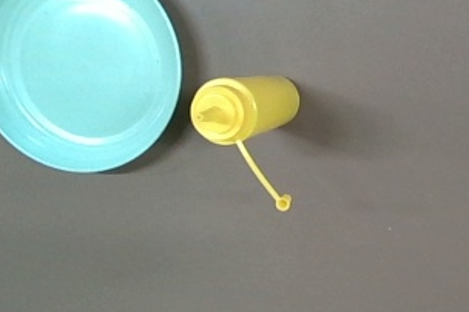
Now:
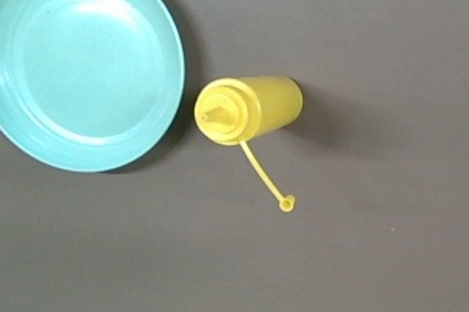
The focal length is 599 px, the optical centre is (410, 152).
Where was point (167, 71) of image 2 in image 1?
[164, 71]
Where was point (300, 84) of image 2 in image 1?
[296, 83]
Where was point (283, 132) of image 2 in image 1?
[279, 131]
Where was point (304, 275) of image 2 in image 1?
[302, 275]
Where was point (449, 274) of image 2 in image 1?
[447, 273]
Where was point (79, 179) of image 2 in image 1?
[76, 180]
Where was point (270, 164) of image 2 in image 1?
[267, 164]
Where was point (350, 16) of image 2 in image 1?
[347, 15]
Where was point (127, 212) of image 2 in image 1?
[124, 212]
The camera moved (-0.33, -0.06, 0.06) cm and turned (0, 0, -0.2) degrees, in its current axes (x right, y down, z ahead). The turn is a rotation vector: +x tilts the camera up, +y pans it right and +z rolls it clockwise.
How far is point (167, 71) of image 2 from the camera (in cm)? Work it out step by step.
Match in image 1: (164, 71)
Lens distortion: small
Without the rotation = (164, 71) rotated by (0, 0, 0.2) degrees = (164, 70)
Parallax in x = 164 − 167 = -3 px, too small to triangulate
Estimated depth ≈ 54.9 cm
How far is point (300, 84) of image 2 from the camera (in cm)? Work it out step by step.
Match in image 1: (296, 83)
Lens distortion: small
Without the rotation = (296, 83) rotated by (0, 0, 0.2) degrees = (296, 83)
Parallax in x = 296 − 300 = -4 px, too small to triangulate
Estimated depth ≈ 55.4 cm
